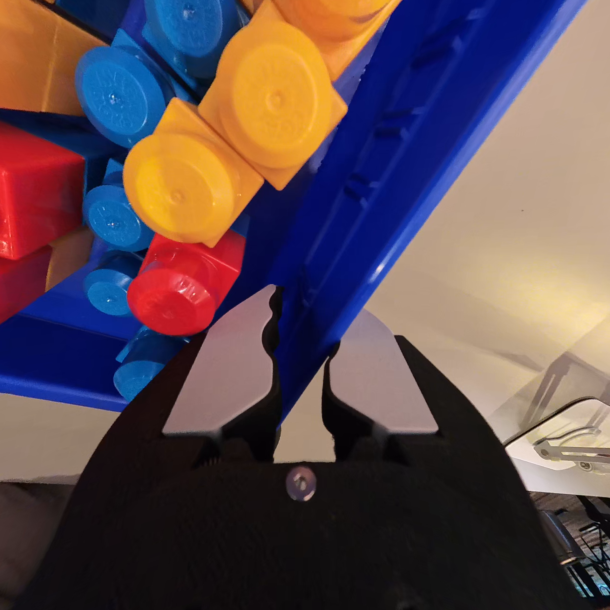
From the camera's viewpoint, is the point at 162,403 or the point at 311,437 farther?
the point at 311,437

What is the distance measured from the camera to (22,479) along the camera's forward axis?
295 millimetres

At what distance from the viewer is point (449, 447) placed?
0.198 feet

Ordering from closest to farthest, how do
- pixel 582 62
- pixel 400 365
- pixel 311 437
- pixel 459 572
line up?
pixel 459 572 → pixel 400 365 → pixel 582 62 → pixel 311 437

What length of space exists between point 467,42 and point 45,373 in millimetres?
264

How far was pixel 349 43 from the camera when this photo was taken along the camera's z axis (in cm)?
7.6

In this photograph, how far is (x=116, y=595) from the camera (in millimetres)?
38

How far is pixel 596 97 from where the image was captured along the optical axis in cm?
14.8

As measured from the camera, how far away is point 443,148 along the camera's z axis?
0.067 m

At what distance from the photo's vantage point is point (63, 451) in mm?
275

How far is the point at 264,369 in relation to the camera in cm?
8.1

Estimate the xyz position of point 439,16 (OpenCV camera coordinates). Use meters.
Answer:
(0.044, -0.095, 0.084)

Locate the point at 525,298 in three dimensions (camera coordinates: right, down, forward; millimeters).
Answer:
(195, -6, 227)

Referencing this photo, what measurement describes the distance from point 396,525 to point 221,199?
8.7cm

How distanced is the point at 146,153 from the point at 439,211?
0.173 metres

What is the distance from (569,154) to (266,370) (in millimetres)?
231

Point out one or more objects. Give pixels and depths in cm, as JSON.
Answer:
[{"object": "white stand", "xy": [561, 425], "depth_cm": 42.4}, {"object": "red block", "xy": [185, 280], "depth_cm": 9.2}, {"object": "yellow block", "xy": [270, 99], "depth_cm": 6.3}]

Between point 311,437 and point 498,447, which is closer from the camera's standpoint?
point 498,447
